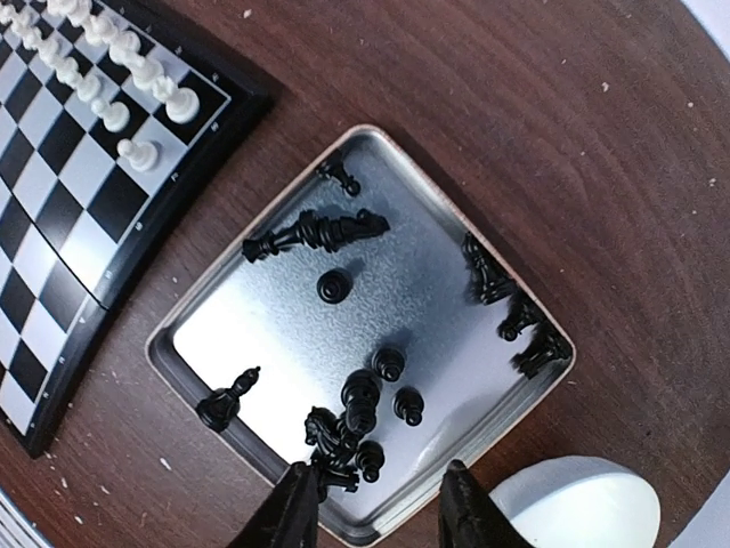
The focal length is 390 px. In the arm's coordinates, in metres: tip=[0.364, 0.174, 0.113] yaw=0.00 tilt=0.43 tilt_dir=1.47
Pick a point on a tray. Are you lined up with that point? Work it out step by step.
Tray: pixel (176, 344)
Spot straight below the gripper: (367, 384)
Offset right in the picture: about -0.103 m
Offset up in the picture: about 0.019 m
Picture right, in the arm's axes = (cos(yaw), sin(yaw)) = (cos(0.00), sin(0.00)) = (1.000, 0.000)
Picture up, in the arm's axes = (-sin(yaw), cos(yaw)) = (0.000, 1.000)
Move = offset right * picture right + offset up * picture up = -0.103 * (1.000, 0.000) + 0.019 * (0.000, 1.000) = (-0.103, 0.019) m
Goal = tip + move = (0.364, 0.174) + (-0.103, 0.019) = (0.261, 0.193) m
Length of the move = sqrt((-0.103)^2 + 0.019^2) = 0.105 m
Lined up (within 0.02 m)? 0.105 >= 0.02, so no
